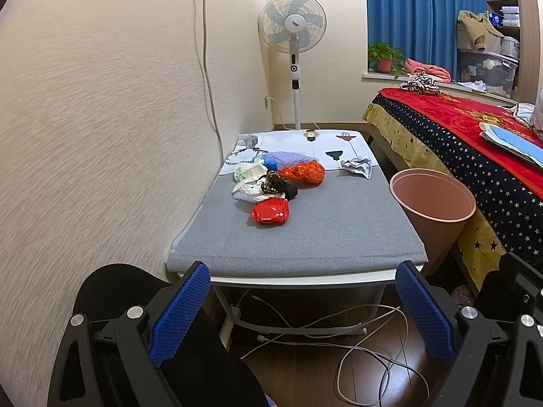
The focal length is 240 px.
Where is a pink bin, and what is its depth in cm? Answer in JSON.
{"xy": [435, 201], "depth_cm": 66.3}
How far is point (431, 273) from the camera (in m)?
0.638
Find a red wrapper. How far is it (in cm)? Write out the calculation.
Position in the image: (272, 210)
Opposite edges: (251, 211), (288, 210)
Apparent span = √((288 − 251)² + (211 − 210)²) = 37 px
Actual span ≈ 7.6 cm
Distance from the camera = focal length × actual span / apparent span = 240 × 7.6 / 37 = 49.3 cm
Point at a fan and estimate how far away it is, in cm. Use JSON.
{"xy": [293, 21], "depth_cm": 116.7}
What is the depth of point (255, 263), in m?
0.381
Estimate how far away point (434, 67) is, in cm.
167.1
